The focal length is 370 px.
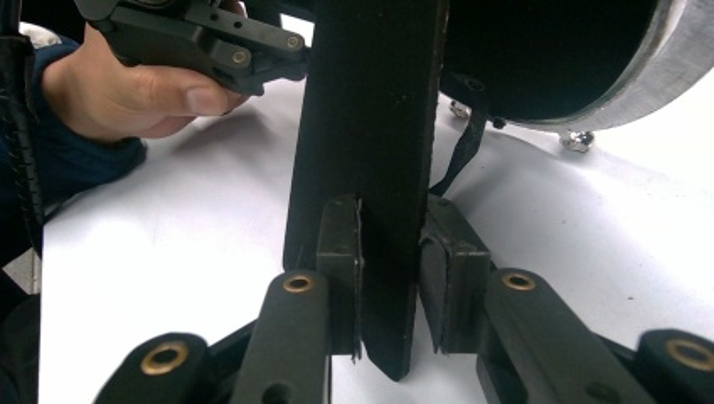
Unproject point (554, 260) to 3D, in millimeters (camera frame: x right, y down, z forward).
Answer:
(71, 21, 129)

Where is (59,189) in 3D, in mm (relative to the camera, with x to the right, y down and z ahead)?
(-204, -8, 250)

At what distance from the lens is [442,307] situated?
0.075 m

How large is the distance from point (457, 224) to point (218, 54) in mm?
119

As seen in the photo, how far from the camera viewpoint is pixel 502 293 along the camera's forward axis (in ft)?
0.213

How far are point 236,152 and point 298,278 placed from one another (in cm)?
18.4

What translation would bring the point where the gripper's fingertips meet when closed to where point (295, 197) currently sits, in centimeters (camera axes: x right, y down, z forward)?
(-3.2, -0.8, 3.0)

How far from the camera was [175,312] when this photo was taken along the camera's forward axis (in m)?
0.167

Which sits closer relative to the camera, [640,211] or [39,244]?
[640,211]

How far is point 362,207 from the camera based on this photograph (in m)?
0.098

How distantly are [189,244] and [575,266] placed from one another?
0.581ft

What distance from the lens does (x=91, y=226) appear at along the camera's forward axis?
231mm

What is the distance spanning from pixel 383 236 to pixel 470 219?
0.070 m

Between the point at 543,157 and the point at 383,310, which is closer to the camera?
the point at 383,310

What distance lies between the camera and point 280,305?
2.47 inches

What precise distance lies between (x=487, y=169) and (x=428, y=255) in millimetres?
97

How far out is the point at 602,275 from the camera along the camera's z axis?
4.78 inches

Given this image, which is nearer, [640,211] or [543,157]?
[640,211]

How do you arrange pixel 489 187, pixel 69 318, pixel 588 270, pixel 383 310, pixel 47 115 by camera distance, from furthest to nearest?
1. pixel 47 115
2. pixel 69 318
3. pixel 489 187
4. pixel 588 270
5. pixel 383 310

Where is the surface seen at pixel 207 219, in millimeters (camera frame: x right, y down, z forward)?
(-82, 10, 201)

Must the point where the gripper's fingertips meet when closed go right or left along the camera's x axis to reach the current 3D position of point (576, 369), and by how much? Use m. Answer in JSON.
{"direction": "right", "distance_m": 0.021}

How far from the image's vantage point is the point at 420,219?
0.280 feet

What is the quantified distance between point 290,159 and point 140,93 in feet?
0.265

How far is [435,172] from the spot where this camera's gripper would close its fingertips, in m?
0.071

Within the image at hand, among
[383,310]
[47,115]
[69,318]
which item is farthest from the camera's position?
[47,115]

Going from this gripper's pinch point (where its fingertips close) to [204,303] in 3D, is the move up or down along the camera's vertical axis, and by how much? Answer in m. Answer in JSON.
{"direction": "down", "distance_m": 0.040}

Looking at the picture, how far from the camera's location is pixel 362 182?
0.097 metres
